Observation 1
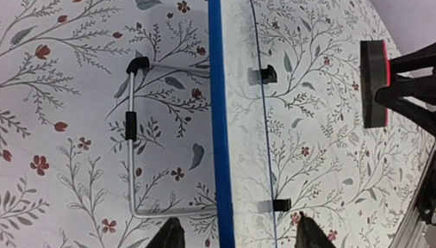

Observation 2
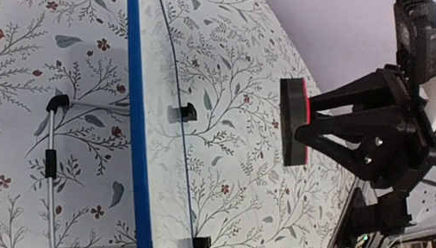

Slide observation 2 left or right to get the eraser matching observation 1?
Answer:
right
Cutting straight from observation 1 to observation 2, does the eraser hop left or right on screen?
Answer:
left
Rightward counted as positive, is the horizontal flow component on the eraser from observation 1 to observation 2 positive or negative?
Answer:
negative
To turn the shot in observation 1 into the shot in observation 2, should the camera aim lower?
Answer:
no
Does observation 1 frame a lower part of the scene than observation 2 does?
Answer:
yes
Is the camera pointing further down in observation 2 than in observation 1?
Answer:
no
